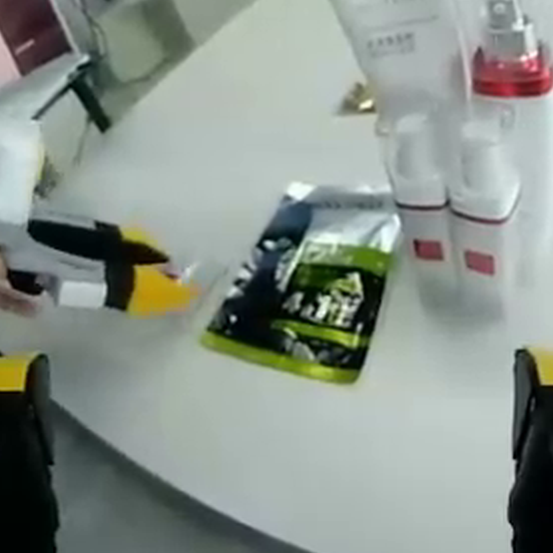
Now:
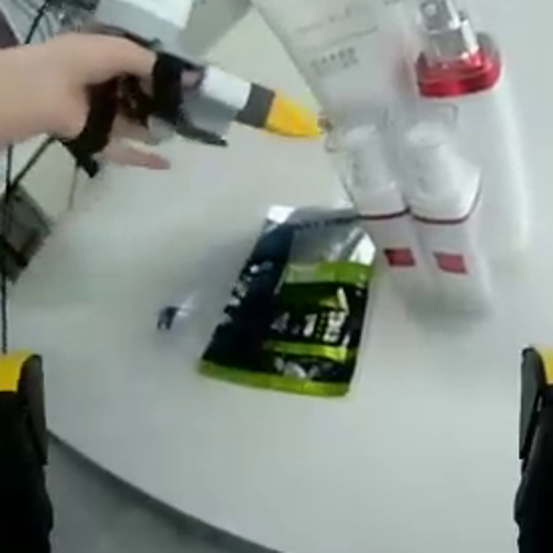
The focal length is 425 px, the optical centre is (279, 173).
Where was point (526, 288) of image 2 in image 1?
[542, 297]
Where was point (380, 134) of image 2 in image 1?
[431, 124]
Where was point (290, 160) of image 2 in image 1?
[314, 136]
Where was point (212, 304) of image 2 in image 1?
[221, 275]
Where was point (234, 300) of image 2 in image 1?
[245, 274]
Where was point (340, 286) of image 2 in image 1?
[357, 271]
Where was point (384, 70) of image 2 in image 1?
[439, 61]
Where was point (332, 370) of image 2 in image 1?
[342, 356]
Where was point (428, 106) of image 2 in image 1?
[481, 104]
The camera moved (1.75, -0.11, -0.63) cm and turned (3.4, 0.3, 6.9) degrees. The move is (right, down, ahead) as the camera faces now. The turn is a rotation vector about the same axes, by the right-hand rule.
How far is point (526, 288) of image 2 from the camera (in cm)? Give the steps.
Match in image 1: (542, 297)
Lens distortion: too large to triangulate
Estimated depth ≈ 19.9 cm
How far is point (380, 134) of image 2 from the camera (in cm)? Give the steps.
Match in image 1: (431, 124)
Lens distortion: too large to triangulate
Estimated depth ≈ 17.4 cm
